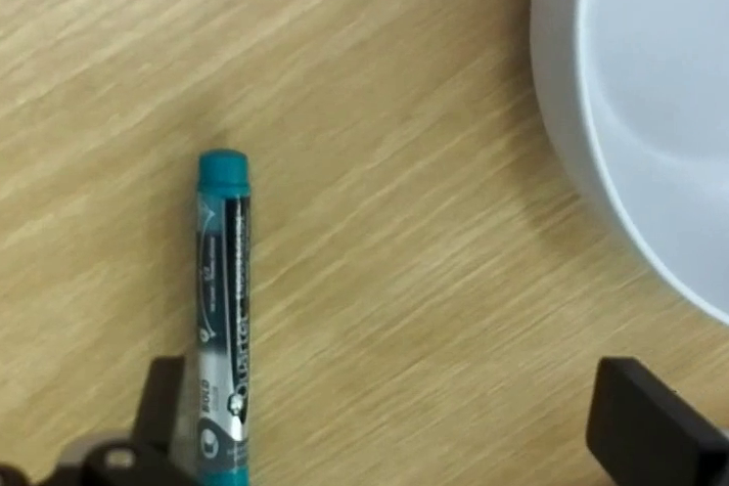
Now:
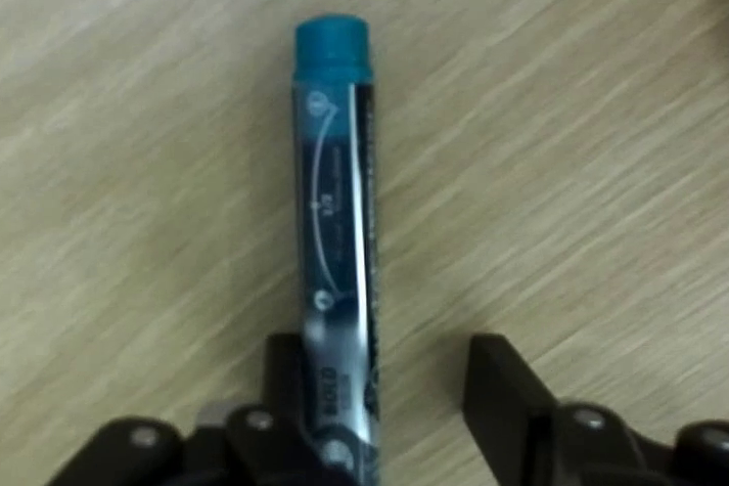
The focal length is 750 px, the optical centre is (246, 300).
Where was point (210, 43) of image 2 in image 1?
[178, 162]
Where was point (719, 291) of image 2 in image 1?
[515, 333]
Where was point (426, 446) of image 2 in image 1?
[321, 434]
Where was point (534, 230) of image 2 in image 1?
[394, 291]
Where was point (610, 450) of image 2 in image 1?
on the gripper
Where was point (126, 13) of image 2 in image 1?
[121, 141]
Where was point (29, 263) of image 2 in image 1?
[44, 305]
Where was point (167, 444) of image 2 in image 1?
on the gripper
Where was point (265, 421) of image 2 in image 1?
on the gripper
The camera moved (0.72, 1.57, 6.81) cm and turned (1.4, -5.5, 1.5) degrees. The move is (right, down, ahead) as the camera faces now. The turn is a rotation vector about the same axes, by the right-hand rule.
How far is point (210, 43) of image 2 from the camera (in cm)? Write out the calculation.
Same point in image 1: (178, 162)
Lens distortion: small
Corrected for the turn = (178, 162) rotated by (-1.4, 5.5, -1.5) degrees = (247, 182)
Disparity in y = 182 - 43 = 139 px
Pixels from centre = 182 - 300 = -118 px
Depth = (focal length * move down - pixels from centre * move ahead) / disparity = (750 * 1.57 - (-118) * 6.81) / 139 = (1177.5 - (-803.58)) / 139 = 1981.08 / 139 = 14.3 cm
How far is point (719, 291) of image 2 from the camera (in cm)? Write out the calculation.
Same point in image 1: (515, 333)
Lens distortion: small
Corrected for the turn = (515, 333) rotated by (-1.4, 5.5, -1.5) degrees = (601, 345)
Disparity in x = 601 - 719 = -118 px
Pixels from centre = 601 - 246 = 355 px
Depth = (focal length * move right - pixels from centre * move ahead) / disparity = (750 * 0.72 - 355 * 6.81) / (-118) = (540 - 2417.55) / (-118) = -1877.55 / (-118) = 15.9 cm
